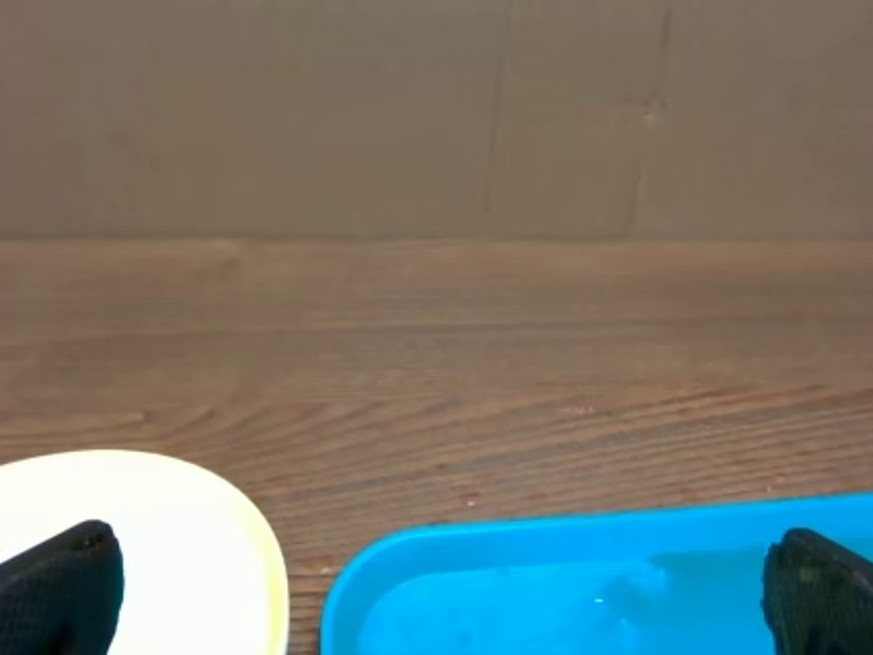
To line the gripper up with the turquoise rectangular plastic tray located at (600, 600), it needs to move 67mm right.
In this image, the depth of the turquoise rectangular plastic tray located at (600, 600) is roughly 287mm.
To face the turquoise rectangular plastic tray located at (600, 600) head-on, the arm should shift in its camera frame down.
